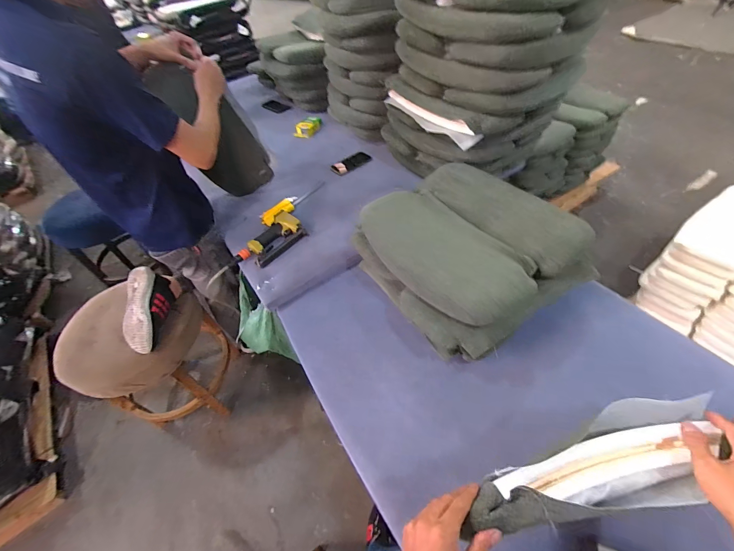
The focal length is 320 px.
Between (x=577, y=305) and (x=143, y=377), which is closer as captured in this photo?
(x=577, y=305)

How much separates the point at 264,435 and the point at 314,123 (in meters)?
1.418

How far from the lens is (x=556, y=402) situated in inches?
26.69

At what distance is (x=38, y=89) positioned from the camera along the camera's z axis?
1.863 feet

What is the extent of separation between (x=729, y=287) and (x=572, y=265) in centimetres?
99.8

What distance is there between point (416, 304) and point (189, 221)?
67.3 cm

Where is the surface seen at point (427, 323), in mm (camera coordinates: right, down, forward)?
(127, 102, 682)

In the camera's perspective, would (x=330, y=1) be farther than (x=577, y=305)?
Yes

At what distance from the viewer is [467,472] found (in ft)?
1.982

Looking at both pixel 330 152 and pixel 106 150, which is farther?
pixel 330 152

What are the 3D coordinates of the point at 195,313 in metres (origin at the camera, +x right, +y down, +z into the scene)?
(-0.607, 0.135, 1.142)

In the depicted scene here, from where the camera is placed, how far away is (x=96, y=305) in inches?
47.41

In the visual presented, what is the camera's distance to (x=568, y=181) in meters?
1.917

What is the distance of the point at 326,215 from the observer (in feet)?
3.468

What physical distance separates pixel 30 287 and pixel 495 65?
266.7cm

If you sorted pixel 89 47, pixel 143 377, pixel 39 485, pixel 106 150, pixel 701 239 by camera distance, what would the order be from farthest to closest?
pixel 39 485 > pixel 701 239 > pixel 143 377 > pixel 106 150 > pixel 89 47

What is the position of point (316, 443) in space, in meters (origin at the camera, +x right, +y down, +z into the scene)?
(-0.218, 0.726, 1.394)

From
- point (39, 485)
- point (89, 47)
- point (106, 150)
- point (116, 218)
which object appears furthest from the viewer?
point (39, 485)

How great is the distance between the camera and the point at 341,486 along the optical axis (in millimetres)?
1298

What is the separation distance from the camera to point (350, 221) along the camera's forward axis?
1.075 meters

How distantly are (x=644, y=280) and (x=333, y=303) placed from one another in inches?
56.25

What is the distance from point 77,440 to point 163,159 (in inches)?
61.19

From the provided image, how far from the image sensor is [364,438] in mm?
685
